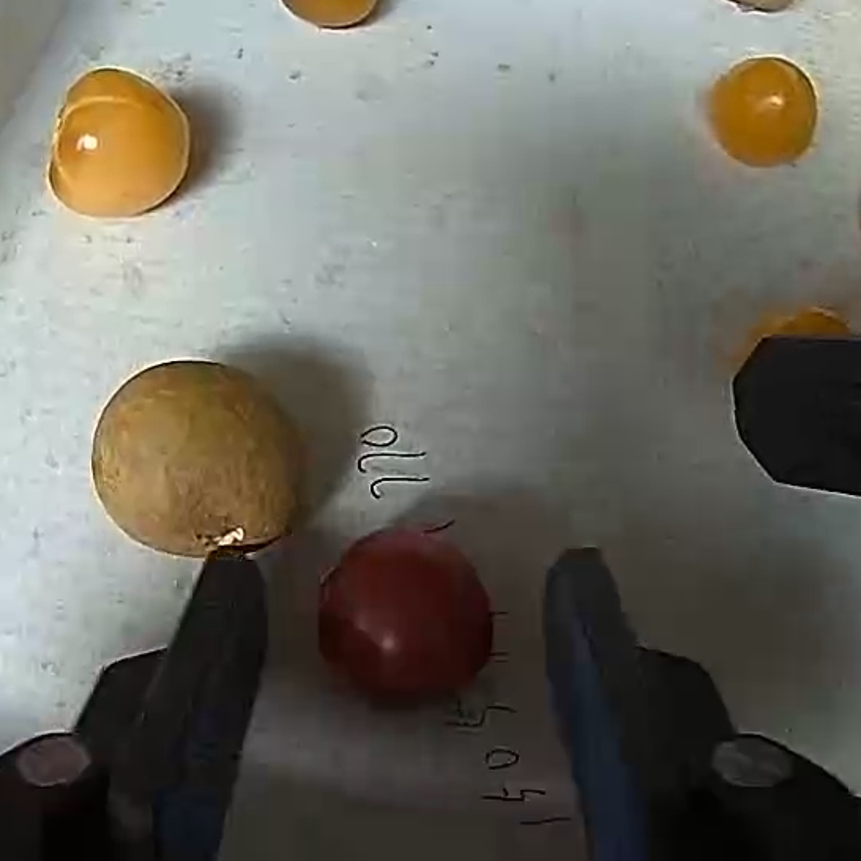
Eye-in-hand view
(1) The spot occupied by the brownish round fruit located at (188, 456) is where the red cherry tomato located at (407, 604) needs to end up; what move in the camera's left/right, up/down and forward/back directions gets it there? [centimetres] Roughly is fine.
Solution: 3 cm to the left, 2 cm up and 0 cm forward
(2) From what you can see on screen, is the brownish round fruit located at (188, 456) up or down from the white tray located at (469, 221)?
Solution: Down
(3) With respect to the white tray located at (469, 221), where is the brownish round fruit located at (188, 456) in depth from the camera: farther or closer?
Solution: Closer
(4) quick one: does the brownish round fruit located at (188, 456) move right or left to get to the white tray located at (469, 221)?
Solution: Right
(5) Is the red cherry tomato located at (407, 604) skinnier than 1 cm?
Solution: No
